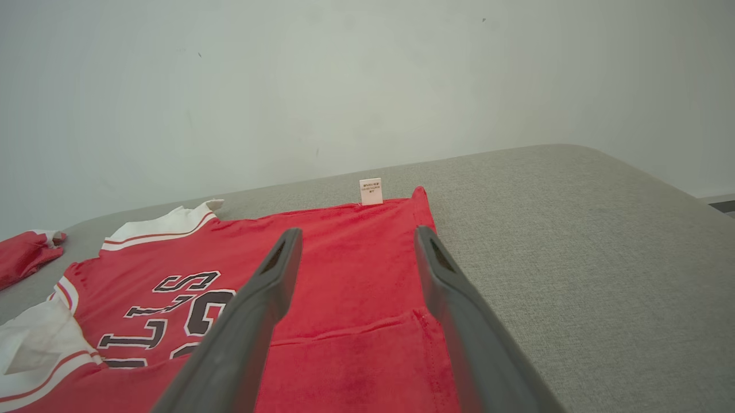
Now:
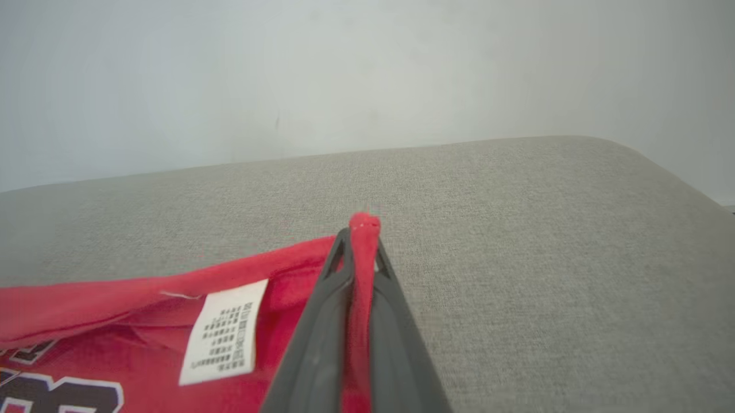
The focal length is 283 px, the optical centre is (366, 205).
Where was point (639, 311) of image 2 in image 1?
[582, 229]
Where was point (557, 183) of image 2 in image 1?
[534, 171]
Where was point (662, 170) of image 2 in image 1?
[615, 159]
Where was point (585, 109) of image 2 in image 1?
[563, 125]
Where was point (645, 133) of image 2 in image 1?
[617, 140]
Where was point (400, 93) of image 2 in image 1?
[414, 123]
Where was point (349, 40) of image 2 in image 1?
[374, 87]
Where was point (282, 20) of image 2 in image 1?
[324, 76]
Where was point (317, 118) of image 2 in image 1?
[349, 147]
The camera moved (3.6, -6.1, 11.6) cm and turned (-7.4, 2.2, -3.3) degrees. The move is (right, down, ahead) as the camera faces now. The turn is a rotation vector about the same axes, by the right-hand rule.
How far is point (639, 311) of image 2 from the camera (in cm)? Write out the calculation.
Match in image 1: (582, 229)
Lens distortion: too large to triangulate
Depth by eye ≈ 15.5 cm
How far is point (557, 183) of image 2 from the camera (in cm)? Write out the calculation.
Match in image 1: (534, 171)
Lens distortion: small
With the camera's turn undone = (534, 171) rotated by (7.4, -2.2, 3.3) degrees = (526, 144)
Parallax in y = 144 − 183 = -39 px
Pixels from centre = 144 − 205 = -61 px
Depth = (focal length × move down − pixels from centre × move ahead) ÷ parallax = (283 × (-6.1) − (-61) × 11.6) ÷ (-39) = (-1726.3 − (-707.6)) ÷ (-39) = -1018.7 ÷ (-39) = 26.1 cm
